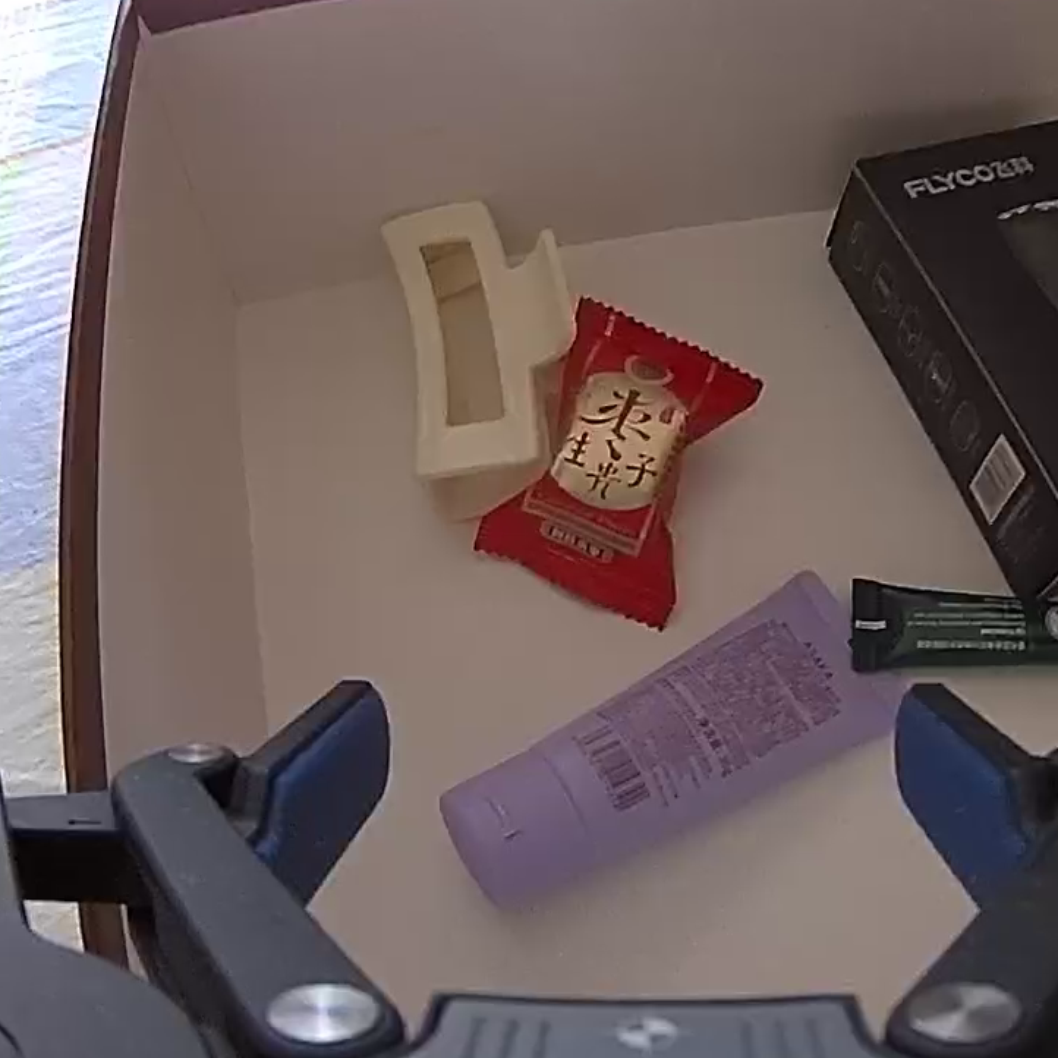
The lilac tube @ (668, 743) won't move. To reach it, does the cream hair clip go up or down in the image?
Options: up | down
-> down
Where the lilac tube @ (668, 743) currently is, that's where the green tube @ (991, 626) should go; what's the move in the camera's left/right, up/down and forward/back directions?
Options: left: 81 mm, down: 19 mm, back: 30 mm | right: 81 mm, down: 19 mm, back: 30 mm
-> left: 81 mm, down: 19 mm, back: 30 mm
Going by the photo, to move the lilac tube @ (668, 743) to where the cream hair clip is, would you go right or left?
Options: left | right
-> left
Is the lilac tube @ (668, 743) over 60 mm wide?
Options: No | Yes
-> No
